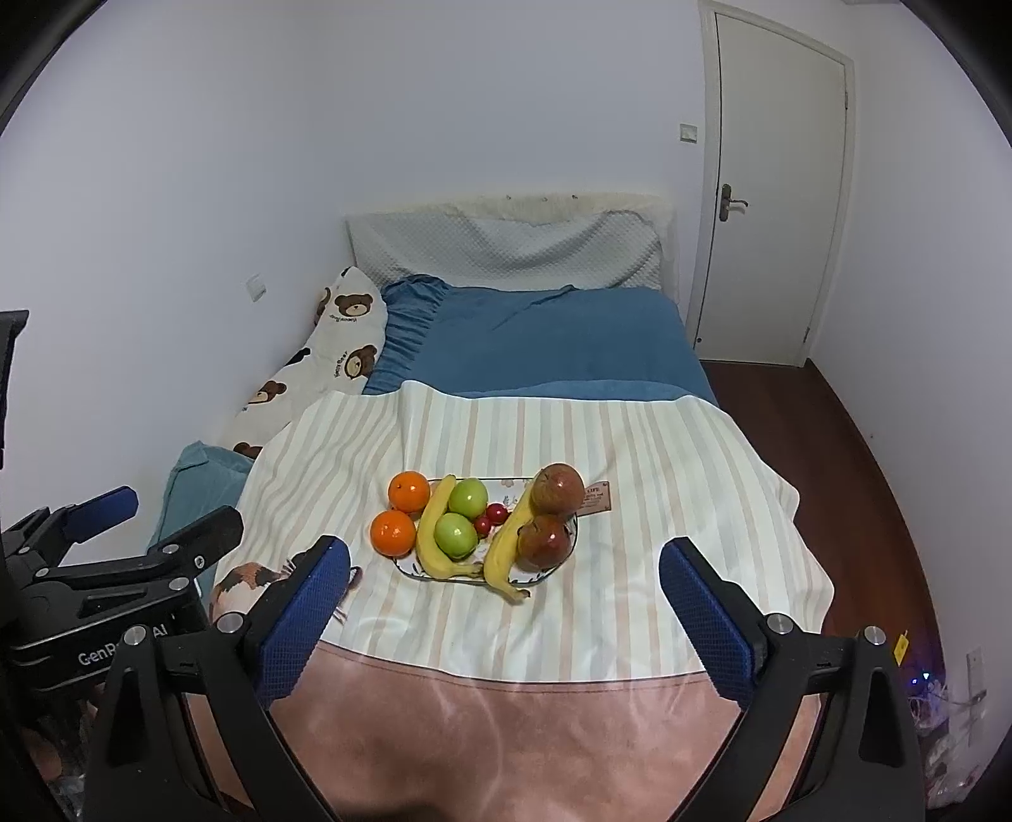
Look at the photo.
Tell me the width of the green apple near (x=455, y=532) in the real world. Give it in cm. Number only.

6.2

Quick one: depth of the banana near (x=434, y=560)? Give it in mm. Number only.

495

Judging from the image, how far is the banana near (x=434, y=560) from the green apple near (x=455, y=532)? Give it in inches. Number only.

1.9

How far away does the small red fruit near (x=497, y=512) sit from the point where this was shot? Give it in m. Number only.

0.544

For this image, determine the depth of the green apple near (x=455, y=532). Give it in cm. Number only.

50.5

